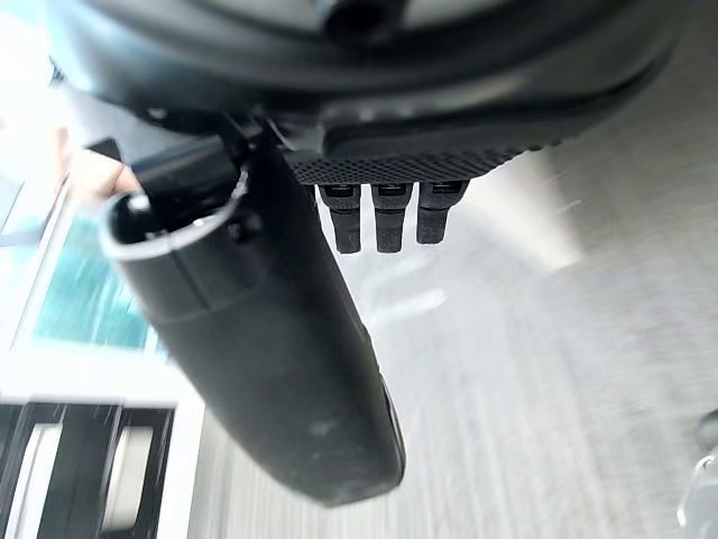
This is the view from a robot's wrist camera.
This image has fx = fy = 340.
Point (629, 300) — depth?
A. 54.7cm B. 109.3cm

A

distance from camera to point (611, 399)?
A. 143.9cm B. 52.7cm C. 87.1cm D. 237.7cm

B

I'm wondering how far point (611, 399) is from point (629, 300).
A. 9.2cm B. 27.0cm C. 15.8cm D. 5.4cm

C

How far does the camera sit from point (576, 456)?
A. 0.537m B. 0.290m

A

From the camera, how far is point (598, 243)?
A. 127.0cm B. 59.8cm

B

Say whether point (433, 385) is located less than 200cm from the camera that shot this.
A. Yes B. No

A

